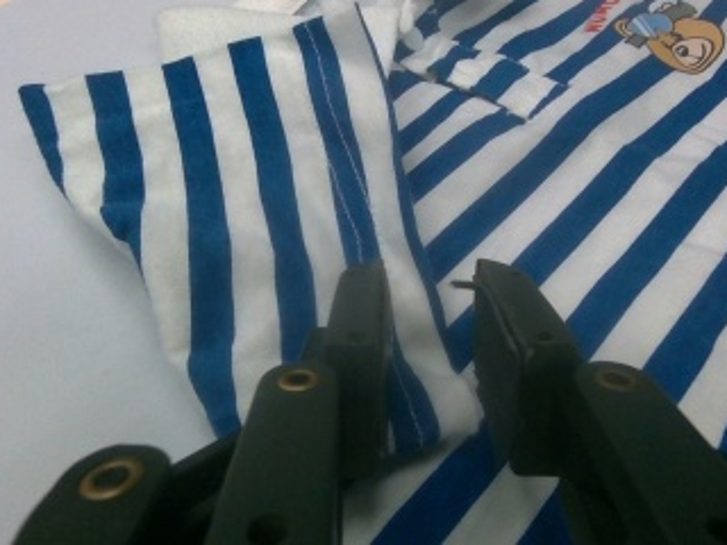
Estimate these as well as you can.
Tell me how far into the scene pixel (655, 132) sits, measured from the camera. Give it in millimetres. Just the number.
143
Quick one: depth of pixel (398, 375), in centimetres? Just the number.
8.6
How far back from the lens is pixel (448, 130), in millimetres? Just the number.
141
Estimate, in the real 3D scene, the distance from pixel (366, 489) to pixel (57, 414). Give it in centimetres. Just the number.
6.9
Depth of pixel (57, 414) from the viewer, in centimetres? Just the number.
10.5
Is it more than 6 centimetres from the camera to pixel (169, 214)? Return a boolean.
true
